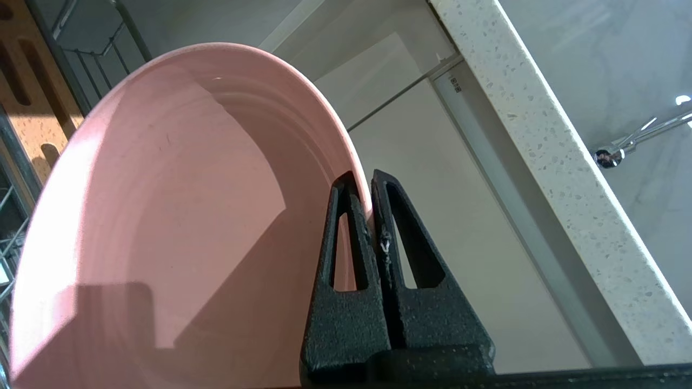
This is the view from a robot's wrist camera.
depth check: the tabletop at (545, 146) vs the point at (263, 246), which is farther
tabletop at (545, 146)
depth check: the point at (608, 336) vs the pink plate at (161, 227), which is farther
point at (608, 336)
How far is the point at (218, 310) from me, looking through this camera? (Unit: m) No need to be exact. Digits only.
0.20
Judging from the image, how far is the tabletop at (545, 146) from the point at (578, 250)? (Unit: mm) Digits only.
74
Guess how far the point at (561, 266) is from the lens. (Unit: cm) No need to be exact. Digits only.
27
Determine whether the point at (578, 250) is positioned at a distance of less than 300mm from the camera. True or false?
True
